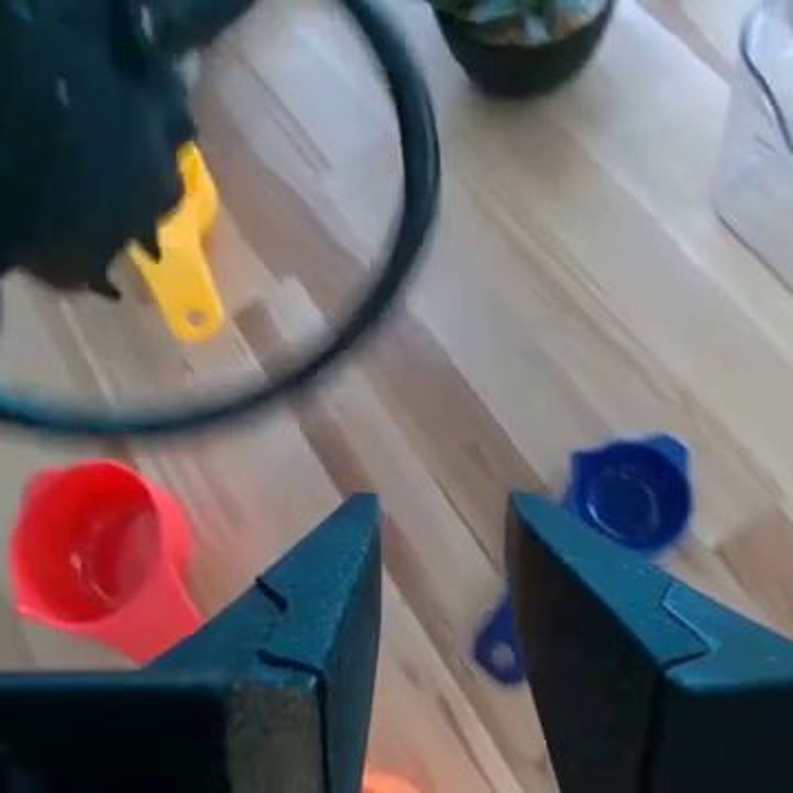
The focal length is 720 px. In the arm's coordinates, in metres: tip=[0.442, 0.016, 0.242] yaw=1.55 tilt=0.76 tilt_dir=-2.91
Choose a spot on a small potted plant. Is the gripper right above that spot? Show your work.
Small potted plant: at (525, 42)
Going straight down, the gripper lands at: (529, 625)
Error right in the picture: about 0.021 m
Error up in the picture: about 0.282 m
Picture right, in the arm's axes = (cos(yaw), sin(yaw)) = (cos(1.55), sin(1.55)) = (0.021, 1.000)
Picture up, in the arm's axes = (-sin(yaw), cos(yaw)) = (-1.000, 0.021)
Move = error right * picture right + error up * picture up = 0.021 * (0.021, 1.000) + 0.282 * (-1.000, 0.021) = (-0.282, 0.027) m
Target = tip + move = (0.442, 0.016) + (-0.282, 0.027) = (0.160, 0.043) m
Length of the move = sqrt((-0.282)^2 + 0.027^2) = 0.283 m
Lined up (within 0.02 m)? 0.283 >= 0.02, so no
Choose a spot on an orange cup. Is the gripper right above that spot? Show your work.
Orange cup: at (98, 551)
Going straight down, the gripper lands at: (529, 625)
Error right in the picture: about -0.223 m
Error up in the picture: about 0.038 m
Picture right, in the arm's axes = (cos(yaw), sin(yaw)) = (cos(1.55), sin(1.55)) = (0.021, 1.000)
Picture up, in the arm's axes = (-sin(yaw), cos(yaw)) = (-1.000, 0.021)
Move = error right * picture right + error up * picture up = -0.223 * (0.021, 1.000) + 0.038 * (-1.000, 0.021) = (-0.043, -0.222) m
Target = tip + move = (0.442, 0.016) + (-0.043, -0.222) = (0.399, -0.206) m
Length of the move = sqrt((-0.043)^2 + (-0.222)^2) = 0.226 m
Lined up (within 0.02 m)? 0.226 >= 0.02, so no
